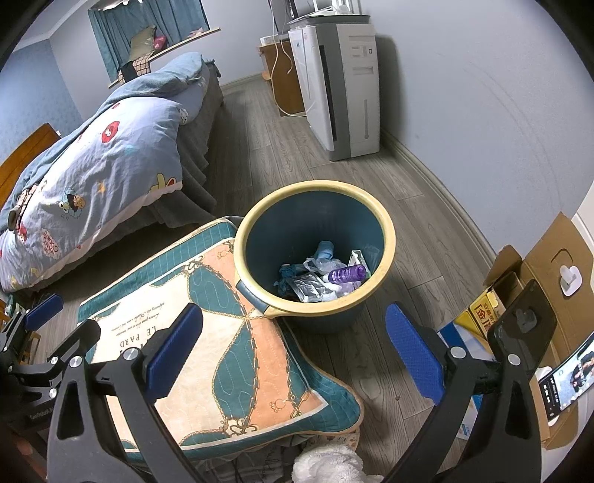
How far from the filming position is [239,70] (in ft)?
7.42

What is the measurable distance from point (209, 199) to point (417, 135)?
0.75 metres

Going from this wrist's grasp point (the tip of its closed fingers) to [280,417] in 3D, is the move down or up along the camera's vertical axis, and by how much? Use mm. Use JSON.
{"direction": "down", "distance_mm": 185}

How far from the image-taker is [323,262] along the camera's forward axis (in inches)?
19.91

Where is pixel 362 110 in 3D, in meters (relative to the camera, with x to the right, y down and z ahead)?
(0.258, -0.504, 0.731)

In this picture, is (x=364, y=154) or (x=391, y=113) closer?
(x=391, y=113)

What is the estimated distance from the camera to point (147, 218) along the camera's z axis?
2.019ft

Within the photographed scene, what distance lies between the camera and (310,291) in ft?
1.49

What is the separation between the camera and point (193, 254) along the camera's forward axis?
420mm

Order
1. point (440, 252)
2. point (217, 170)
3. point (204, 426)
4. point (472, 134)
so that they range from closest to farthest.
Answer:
point (204, 426)
point (472, 134)
point (440, 252)
point (217, 170)

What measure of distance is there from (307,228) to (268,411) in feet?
1.22

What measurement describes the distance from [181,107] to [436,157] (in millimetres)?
787

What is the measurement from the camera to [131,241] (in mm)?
867

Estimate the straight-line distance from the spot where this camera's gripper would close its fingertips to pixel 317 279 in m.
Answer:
0.37

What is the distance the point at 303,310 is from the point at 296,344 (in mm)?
96

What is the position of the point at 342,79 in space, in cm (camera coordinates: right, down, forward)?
(16.5, -56.4, 62.6)

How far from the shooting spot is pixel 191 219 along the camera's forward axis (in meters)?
0.68

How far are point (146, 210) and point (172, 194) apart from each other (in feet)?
0.34

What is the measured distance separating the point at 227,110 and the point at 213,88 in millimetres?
345

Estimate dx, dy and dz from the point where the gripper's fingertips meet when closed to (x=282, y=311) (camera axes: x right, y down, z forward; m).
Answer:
(-0.017, 0.054, 0.164)

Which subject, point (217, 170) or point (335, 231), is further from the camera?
point (217, 170)

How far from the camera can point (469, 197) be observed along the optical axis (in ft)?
1.66

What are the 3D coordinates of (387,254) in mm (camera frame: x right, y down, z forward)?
(134, 16, 309)

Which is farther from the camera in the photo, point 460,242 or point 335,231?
point 460,242

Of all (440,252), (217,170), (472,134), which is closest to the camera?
(472,134)

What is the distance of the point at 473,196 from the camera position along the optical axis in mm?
485

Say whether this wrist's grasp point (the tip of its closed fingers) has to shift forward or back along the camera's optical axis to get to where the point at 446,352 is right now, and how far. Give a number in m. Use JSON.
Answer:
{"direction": "back", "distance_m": 0.067}
